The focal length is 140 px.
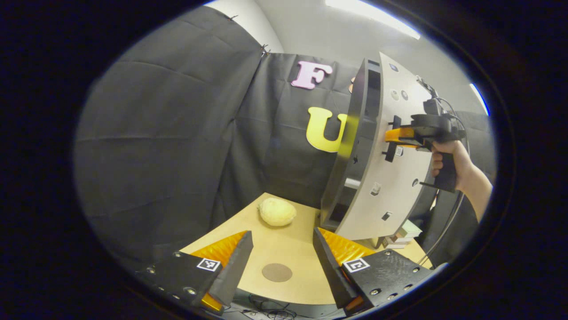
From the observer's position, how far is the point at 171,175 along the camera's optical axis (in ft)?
2.054

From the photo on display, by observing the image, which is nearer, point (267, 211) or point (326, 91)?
point (267, 211)

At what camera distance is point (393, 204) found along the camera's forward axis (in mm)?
426

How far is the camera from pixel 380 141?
0.375 m

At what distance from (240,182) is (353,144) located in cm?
88.1

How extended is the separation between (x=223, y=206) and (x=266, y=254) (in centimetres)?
83.6

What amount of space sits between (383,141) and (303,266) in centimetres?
59.9

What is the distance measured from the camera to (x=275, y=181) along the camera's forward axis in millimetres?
1042

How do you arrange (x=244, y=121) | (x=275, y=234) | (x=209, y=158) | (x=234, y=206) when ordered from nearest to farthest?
(x=275, y=234)
(x=209, y=158)
(x=244, y=121)
(x=234, y=206)

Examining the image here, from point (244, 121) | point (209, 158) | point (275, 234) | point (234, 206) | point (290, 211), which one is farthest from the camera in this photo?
point (234, 206)

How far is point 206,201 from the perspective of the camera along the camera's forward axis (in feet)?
2.993

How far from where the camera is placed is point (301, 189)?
1008 mm

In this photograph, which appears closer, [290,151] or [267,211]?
[267,211]

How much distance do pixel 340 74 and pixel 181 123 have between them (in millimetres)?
1196

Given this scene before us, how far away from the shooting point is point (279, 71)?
37.11 inches

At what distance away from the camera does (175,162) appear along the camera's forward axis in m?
0.639

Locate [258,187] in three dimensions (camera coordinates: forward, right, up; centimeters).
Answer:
(107.9, -19.2, -22.3)

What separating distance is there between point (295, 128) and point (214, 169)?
26.13 inches

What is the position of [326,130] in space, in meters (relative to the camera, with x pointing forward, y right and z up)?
(0.916, 0.296, 0.249)

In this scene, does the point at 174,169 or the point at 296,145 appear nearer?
the point at 174,169

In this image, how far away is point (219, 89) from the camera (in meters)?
0.741

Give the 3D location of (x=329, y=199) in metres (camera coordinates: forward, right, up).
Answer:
(0.618, 0.213, -0.197)

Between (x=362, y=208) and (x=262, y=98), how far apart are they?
3.334 feet
